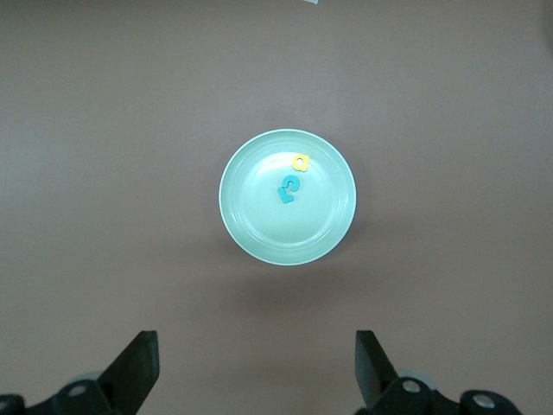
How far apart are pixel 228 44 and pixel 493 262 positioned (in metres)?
0.514

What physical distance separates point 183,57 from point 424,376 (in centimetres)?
61.5

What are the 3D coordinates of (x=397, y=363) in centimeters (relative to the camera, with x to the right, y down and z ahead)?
(19.0, 24.4, 53.2)

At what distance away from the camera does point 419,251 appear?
0.509 metres

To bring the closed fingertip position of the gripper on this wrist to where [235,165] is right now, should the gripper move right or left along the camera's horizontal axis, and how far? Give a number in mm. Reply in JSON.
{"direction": "left", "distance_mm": 53}

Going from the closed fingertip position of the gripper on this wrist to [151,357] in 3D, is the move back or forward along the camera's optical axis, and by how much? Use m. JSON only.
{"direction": "back", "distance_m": 0.021}

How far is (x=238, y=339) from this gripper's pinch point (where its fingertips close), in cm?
40.5

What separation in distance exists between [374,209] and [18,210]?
0.560 metres

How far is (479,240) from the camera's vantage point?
0.504 metres

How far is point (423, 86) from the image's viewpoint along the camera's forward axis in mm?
480

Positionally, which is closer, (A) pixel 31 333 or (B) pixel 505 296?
(B) pixel 505 296

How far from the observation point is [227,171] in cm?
48.4

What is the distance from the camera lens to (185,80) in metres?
0.494

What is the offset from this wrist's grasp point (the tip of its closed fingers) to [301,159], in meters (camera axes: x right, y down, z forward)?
(0.044, -0.139, 0.330)

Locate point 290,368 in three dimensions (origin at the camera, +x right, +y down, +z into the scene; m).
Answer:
(0.019, 0.255, 0.541)

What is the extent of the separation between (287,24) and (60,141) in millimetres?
385

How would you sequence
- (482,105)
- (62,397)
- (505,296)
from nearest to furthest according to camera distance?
(62,397) < (482,105) < (505,296)

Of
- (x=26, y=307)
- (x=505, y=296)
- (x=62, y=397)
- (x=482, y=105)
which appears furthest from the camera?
(x=26, y=307)

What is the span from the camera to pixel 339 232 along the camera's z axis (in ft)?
1.604

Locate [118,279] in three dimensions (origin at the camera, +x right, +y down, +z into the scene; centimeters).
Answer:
(-25.8, 11.0, 53.5)

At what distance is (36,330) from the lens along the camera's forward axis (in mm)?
552

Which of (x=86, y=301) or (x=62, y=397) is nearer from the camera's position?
(x=62, y=397)

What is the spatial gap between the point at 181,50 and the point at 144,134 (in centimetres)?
13.5

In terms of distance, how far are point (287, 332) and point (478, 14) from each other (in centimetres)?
54.4

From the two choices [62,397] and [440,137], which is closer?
[62,397]

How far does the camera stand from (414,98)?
1.585ft

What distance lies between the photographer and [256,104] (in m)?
0.494
